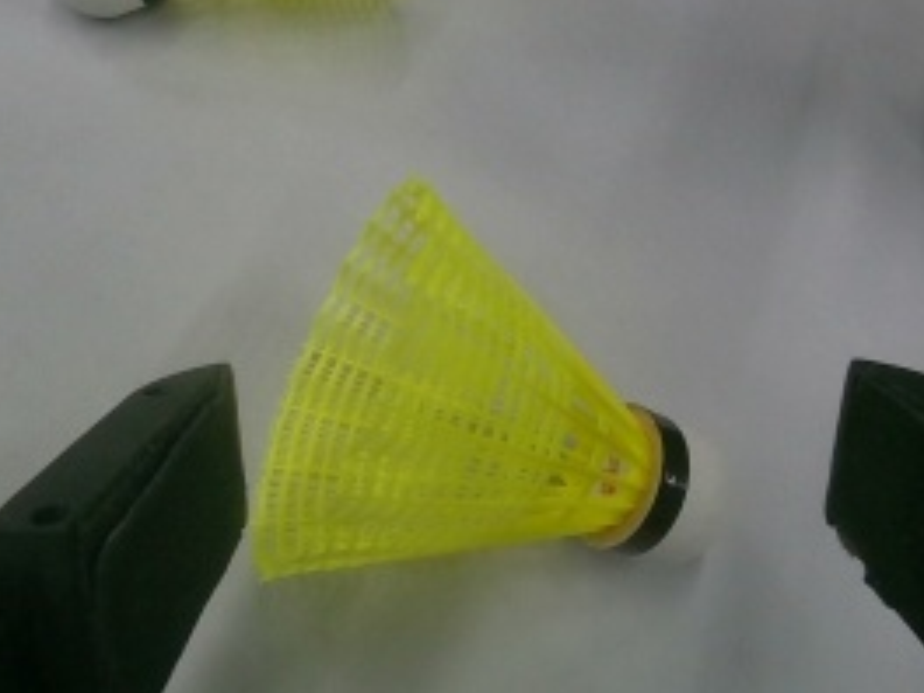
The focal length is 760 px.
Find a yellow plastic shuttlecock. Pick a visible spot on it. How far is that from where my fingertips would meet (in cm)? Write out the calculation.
Where the fingertips would meet: pixel (528, 407), depth: about 11.4 cm
Yellow plastic shuttlecock: pixel (460, 442), depth: about 11.7 cm
Forward = object depth - fingertip depth = 11.7 - 11.4 = 0.3 cm
Right of the fingertips: about -1.0 cm
Down from the fingertips: about 0.6 cm
Total distance = sqrt(forward^2 + right^2 + down^2) = sqrt(0.3^2 + (-1.0)^2 + 0.6^2) = 1.2 cm
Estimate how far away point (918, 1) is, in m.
0.270
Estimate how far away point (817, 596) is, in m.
0.155
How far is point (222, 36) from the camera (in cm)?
19.0
